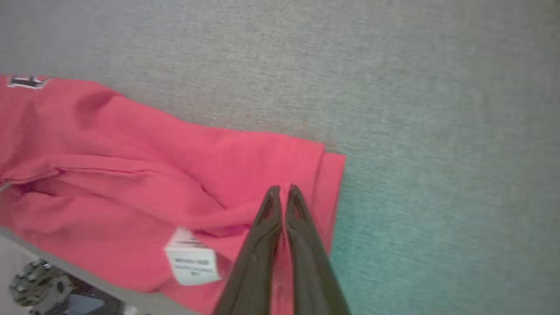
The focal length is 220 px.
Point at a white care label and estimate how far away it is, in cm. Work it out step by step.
Position in the image: (192, 262)
Endpoints: (181, 227), (201, 284)
Apparent size = sqrt((201 - 181)^2 + (284 - 227)^2) = 60 px
True size ≈ 3.3 cm
Distance from the camera = focal length * true size / apparent size = 220 * 3.3 / 60 = 12.1 cm
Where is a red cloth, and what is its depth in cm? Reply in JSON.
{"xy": [153, 175], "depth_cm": 12.8}
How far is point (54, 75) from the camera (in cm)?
17.6
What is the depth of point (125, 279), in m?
0.146
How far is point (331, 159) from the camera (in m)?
0.115
